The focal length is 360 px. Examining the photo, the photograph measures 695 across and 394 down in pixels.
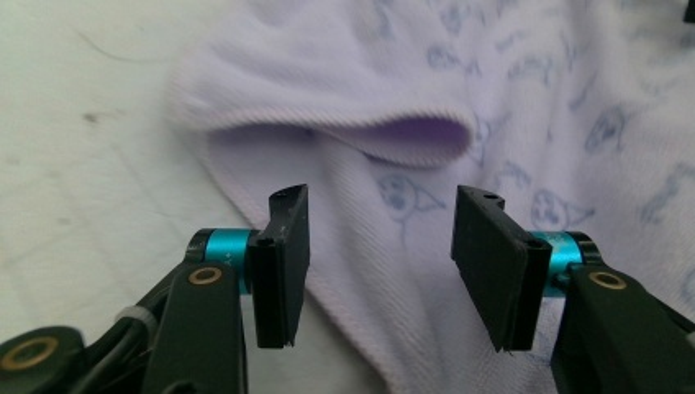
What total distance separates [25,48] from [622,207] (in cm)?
24.2

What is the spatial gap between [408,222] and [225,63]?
8.7 centimetres

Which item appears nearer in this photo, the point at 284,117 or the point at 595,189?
the point at 284,117

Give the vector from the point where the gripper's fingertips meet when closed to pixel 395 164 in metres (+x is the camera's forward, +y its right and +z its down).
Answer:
(0.005, 0.006, -0.018)

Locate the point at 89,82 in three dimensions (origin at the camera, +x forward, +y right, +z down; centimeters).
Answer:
(14.1, -10.4, -4.6)

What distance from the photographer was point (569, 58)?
0.635 feet

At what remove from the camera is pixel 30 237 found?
0.10m

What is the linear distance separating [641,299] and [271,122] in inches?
3.82

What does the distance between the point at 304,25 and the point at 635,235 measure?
147 millimetres

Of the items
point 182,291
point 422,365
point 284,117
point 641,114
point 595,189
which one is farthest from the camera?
point 641,114

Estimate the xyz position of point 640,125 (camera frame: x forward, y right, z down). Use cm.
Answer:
(16.9, 14.0, -3.4)

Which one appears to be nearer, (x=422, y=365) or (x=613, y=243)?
(x=422, y=365)

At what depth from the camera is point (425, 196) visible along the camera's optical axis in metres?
0.11

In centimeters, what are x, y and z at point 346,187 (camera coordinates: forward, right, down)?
(10.3, 0.0, -0.3)

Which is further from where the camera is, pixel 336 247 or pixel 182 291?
pixel 336 247

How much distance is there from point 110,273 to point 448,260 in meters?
0.10

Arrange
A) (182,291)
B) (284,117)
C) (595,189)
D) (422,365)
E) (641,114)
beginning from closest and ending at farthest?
1. (182,291)
2. (422,365)
3. (284,117)
4. (595,189)
5. (641,114)

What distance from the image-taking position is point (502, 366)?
0.09 metres

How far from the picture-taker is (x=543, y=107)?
161 millimetres

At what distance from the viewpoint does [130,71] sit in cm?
14.8

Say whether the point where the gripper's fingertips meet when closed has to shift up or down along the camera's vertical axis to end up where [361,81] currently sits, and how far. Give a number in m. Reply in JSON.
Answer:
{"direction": "up", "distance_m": 0.051}

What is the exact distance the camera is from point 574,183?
0.446 ft

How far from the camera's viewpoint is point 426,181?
11.8 cm

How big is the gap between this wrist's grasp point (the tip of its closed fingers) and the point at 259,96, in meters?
0.06

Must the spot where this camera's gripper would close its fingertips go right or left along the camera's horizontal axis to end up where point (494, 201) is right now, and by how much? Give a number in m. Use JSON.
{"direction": "right", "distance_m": 0.027}

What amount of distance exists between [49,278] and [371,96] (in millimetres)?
113

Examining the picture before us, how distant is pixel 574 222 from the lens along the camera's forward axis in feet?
0.40
